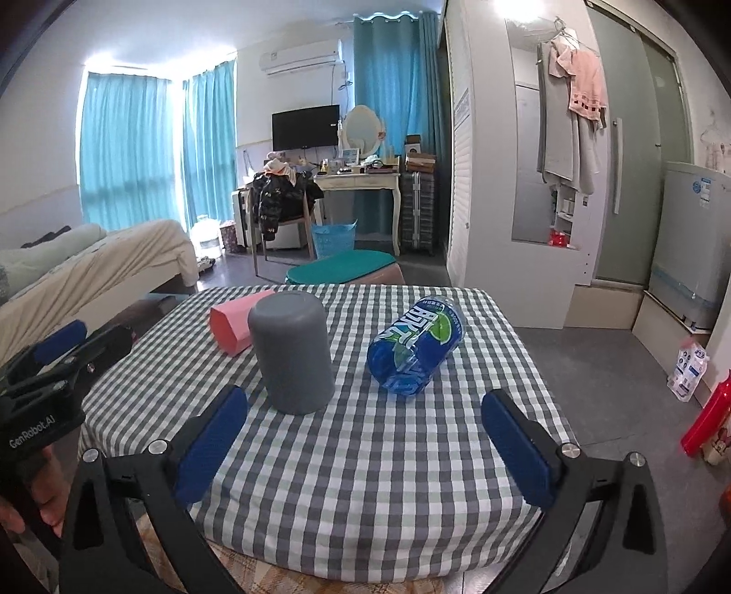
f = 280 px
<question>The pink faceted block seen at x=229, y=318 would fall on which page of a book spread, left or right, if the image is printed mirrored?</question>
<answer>right</answer>
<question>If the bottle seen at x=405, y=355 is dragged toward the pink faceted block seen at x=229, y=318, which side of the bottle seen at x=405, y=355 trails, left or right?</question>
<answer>right</answer>
